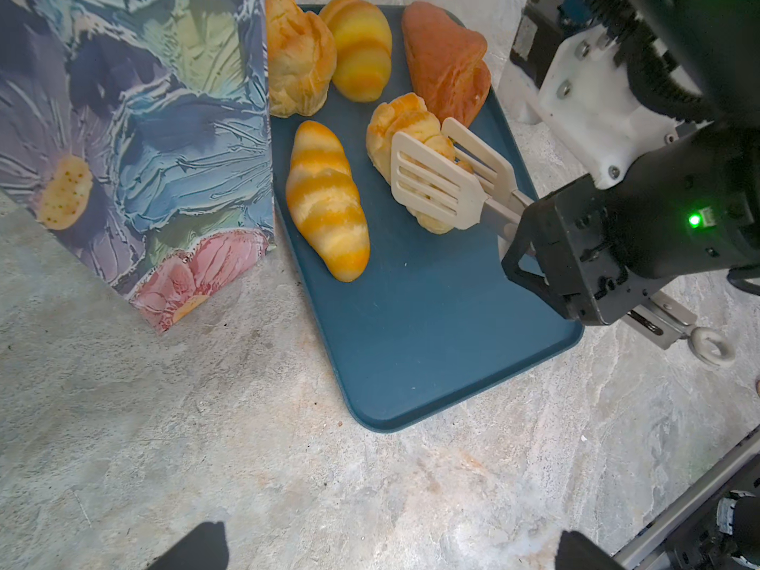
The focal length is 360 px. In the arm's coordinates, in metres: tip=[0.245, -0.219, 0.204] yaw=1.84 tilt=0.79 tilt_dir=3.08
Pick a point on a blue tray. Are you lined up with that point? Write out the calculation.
Blue tray: pixel (433, 328)
Going straight down, the gripper lands at: (308, 477)
Error right in the picture ≈ 0.105 m
Error up in the picture ≈ 0.116 m
Picture right, in the arm's axes = (cos(yaw), sin(yaw)) = (cos(1.84), sin(1.84)) = (-0.266, 0.964)
Picture up, in the arm's axes = (-sin(yaw), cos(yaw)) = (-0.964, -0.266)
Move = error right · picture right + error up · picture up = 0.105 · (-0.266, 0.964) + 0.116 · (-0.964, -0.266) = (-0.140, 0.070) m
New position = tip + move = (0.245, -0.219) + (-0.140, 0.070) = (0.105, -0.149) m
Length of the move = √((-0.140)² + 0.070²) = 0.157 m
Lined up (within 0.02 m)? 0.157 ≥ 0.02, so no
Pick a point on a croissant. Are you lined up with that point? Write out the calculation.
Croissant: pixel (322, 196)
Going straight down, the gripper lands at: (308, 477)
Error right in the picture ≈ -0.005 m (measured parallel to the ground, though from here the point appears right of the landing spot)
Error up in the picture ≈ 0.196 m
Picture right, in the arm's axes = (cos(yaw), sin(yaw)) = (cos(1.84), sin(1.84)) = (-0.266, 0.964)
Picture up, in the arm's axes = (-sin(yaw), cos(yaw)) = (-0.964, -0.266)
Move = error right · picture right + error up · picture up = -0.005 · (-0.266, 0.964) + 0.196 · (-0.964, -0.266) = (-0.188, -0.057) m
New position = tip + move = (0.245, -0.219) + (-0.188, -0.057) = (0.057, -0.276) m
Length of the move = √((-0.188)² + (-0.057)²) = 0.196 m
Lined up (within 0.02 m)? 0.196 ≥ 0.02, so no
